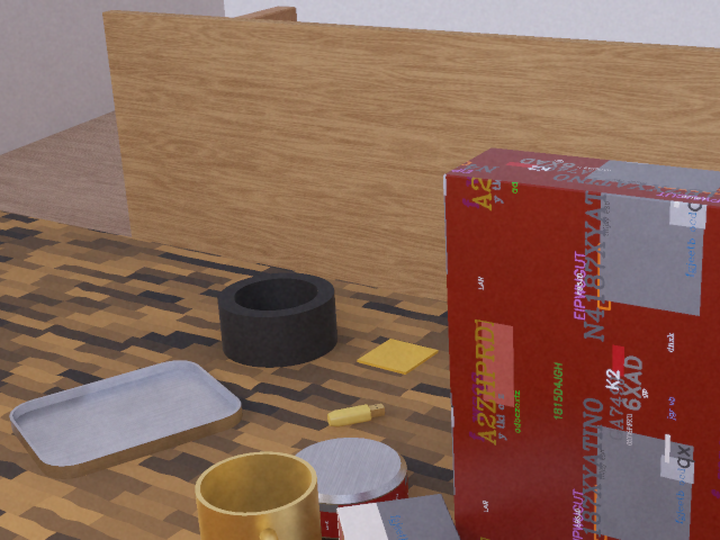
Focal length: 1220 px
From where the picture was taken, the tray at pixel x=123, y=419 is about 0.981 m away.
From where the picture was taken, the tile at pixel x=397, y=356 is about 1.064 m away.
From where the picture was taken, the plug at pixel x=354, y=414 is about 0.952 m away.
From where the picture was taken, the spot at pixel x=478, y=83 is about 1.379 m away.
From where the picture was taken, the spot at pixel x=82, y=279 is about 1.294 m away.
